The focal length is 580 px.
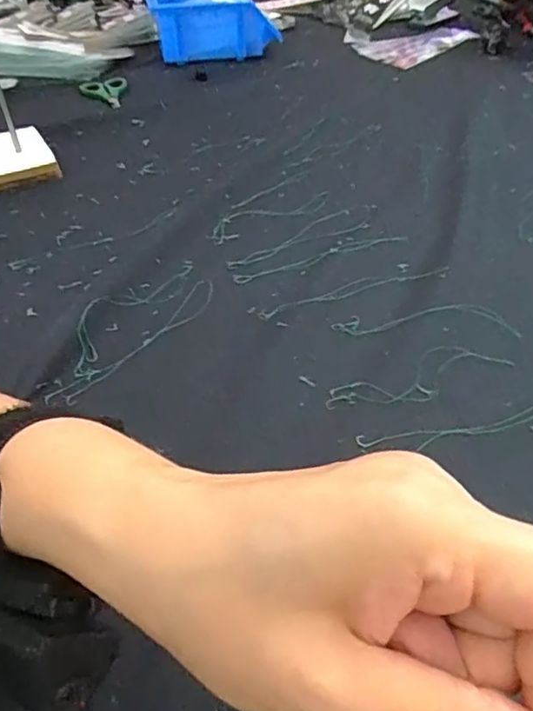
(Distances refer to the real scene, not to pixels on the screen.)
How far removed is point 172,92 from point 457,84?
1.239 feet

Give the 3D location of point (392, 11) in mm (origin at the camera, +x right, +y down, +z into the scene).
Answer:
(213, -580, 965)

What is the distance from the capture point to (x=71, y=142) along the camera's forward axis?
651 millimetres

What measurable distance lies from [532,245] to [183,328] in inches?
12.17

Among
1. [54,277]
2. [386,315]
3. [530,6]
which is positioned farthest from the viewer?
[530,6]

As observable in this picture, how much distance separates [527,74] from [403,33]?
252 mm

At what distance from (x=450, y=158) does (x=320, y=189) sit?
16.5cm

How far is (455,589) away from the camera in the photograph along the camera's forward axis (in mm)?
125

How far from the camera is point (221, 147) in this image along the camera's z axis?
25.46 inches

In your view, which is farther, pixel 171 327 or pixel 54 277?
pixel 54 277

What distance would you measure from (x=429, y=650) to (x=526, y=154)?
611 millimetres

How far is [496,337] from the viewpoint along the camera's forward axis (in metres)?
0.412

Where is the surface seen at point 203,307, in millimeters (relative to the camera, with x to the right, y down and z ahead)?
(-48, -38, 453)

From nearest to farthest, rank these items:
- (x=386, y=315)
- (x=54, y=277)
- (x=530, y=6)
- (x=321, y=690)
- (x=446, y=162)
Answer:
1. (x=321, y=690)
2. (x=386, y=315)
3. (x=54, y=277)
4. (x=446, y=162)
5. (x=530, y=6)

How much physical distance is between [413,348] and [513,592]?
0.950ft

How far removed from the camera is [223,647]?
14.2 centimetres

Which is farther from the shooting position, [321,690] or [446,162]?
[446,162]

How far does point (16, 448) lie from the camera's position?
19.9cm

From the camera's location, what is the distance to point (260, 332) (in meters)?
0.426

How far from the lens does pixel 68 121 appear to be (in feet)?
2.296

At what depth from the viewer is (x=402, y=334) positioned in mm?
417

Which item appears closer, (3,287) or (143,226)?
(3,287)

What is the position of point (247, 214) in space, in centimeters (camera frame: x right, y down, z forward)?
(-1.8, -13.4, 54.8)
